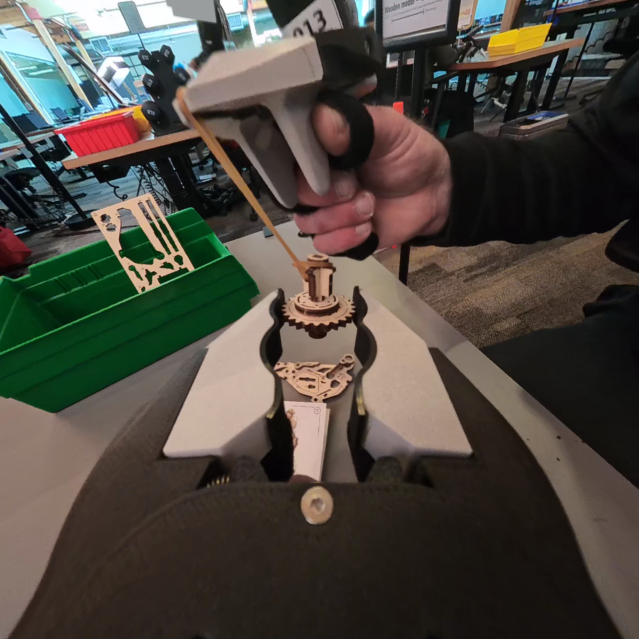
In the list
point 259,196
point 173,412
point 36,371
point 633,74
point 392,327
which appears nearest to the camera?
point 173,412

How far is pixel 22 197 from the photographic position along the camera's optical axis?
2924 millimetres

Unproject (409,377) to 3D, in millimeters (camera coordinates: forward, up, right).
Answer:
(81, -18, 27)

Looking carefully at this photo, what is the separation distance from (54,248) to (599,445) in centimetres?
374.0

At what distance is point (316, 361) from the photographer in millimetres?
313

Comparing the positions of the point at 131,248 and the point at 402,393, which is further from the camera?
the point at 131,248

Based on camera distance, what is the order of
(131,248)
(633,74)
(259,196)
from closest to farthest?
(633,74)
(131,248)
(259,196)

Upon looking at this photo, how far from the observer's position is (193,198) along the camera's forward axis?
2.364 meters

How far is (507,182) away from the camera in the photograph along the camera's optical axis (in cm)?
21.3

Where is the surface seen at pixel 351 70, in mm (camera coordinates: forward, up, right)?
(130, 120, 16)

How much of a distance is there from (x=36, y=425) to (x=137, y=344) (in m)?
0.143

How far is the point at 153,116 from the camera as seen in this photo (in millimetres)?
1258

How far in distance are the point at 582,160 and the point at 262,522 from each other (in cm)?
33.5

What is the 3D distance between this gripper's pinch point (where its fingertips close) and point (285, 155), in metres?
0.082

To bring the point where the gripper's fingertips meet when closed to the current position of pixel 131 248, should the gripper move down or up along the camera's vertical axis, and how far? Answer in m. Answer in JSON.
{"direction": "up", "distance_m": 0.099}

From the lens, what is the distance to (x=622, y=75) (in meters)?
0.215

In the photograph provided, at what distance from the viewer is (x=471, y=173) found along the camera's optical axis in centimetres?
20.5

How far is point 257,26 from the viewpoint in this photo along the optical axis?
190.04 inches

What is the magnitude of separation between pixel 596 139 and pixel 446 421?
30.9cm

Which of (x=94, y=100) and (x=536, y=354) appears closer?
(x=536, y=354)

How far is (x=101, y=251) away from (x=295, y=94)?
446 millimetres

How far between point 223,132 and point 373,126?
7.7 cm

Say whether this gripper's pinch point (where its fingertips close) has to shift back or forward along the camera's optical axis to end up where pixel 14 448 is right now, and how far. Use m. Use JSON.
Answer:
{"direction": "forward", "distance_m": 0.142}

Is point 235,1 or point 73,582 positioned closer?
point 73,582

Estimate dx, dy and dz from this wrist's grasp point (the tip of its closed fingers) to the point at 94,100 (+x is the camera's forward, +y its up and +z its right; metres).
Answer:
(4.584, 3.856, -3.971)

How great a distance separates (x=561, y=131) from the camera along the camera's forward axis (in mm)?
239

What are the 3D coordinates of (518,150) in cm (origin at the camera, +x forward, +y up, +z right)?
(21.5, 13.6, 16.0)
